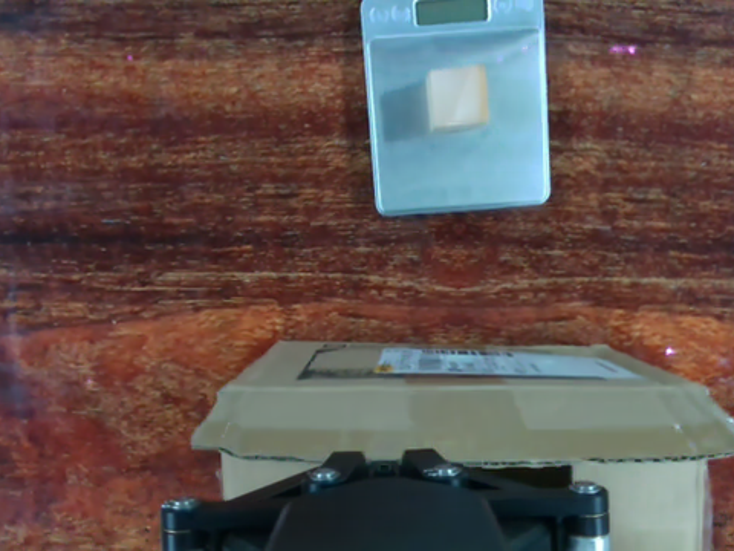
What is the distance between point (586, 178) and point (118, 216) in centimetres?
29.2

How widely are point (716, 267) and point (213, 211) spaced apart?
1.039 ft

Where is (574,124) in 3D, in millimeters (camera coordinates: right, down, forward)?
(127, -92, 422)

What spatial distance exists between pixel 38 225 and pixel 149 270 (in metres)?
0.073

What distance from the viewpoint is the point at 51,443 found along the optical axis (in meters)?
0.455

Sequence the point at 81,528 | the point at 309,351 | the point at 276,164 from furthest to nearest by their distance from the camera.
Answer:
1. the point at 81,528
2. the point at 276,164
3. the point at 309,351

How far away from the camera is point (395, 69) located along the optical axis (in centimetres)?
40.9

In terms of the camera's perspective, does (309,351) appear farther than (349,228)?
No

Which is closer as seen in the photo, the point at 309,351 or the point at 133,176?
the point at 309,351

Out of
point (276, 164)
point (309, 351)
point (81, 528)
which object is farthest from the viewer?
point (81, 528)

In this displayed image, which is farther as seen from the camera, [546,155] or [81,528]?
[81,528]

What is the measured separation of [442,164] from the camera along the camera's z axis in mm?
412

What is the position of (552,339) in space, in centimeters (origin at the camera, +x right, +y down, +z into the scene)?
(11.8, 4.0, 43.6)

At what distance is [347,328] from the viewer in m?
0.440

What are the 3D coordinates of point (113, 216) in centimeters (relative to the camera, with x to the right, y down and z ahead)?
(-15.8, -3.7, 43.8)

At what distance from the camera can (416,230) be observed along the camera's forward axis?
0.433 m

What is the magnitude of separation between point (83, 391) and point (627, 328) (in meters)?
0.350

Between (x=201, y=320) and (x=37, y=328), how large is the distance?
104mm

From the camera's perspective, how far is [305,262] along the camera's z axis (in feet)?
1.434

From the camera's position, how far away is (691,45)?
1.361 feet

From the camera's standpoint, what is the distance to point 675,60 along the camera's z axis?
1.365ft

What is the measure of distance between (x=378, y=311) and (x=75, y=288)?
191 mm

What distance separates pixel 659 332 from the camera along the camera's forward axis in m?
0.433
